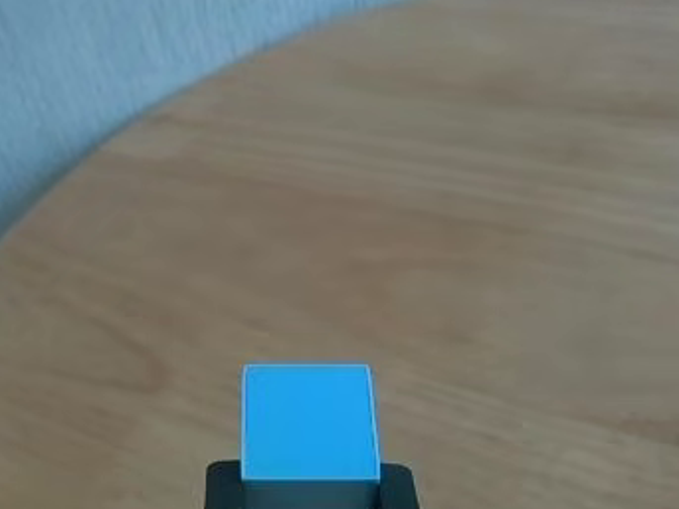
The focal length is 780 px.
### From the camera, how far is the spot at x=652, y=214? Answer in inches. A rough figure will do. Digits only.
12

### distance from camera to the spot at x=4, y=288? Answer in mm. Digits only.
311

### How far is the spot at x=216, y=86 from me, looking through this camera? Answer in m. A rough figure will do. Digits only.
0.40

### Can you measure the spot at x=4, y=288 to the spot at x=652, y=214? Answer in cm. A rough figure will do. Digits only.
26

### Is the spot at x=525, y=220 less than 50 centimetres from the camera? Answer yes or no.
Yes

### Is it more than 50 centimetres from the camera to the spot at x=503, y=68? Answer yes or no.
No

